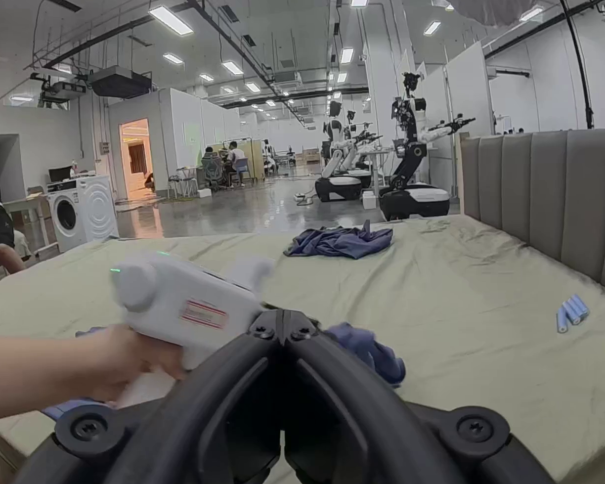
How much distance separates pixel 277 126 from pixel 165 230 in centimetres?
541.2

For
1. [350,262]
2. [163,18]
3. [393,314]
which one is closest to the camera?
[393,314]

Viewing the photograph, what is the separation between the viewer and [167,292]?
0.203 m

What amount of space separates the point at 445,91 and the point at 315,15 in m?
5.792

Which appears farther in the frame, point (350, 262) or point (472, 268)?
point (350, 262)

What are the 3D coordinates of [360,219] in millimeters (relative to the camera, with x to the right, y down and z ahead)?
(668, -245, 3184)

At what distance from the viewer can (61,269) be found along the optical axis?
891 mm

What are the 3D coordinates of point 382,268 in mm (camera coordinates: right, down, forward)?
(224, 77, 776)

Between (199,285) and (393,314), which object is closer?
(199,285)

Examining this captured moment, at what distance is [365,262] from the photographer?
82.4 cm

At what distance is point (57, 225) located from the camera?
2.423 m

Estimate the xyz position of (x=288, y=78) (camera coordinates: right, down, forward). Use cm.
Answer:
(-38.5, -499.8, 766.0)

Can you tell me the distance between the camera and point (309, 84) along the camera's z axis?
26.140 feet

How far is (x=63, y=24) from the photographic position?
3.845m

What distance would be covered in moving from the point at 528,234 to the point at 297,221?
2820mm

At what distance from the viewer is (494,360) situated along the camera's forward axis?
14.33 inches

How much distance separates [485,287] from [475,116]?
107.02 inches

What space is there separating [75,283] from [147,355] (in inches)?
33.63

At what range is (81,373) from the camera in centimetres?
17.9

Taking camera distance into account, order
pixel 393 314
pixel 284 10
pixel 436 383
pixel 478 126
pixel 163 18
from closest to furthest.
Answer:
1. pixel 436 383
2. pixel 393 314
3. pixel 478 126
4. pixel 163 18
5. pixel 284 10

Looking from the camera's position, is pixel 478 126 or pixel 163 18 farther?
pixel 163 18

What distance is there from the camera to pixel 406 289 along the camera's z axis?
638mm

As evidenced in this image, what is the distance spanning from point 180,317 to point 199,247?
95.9 centimetres
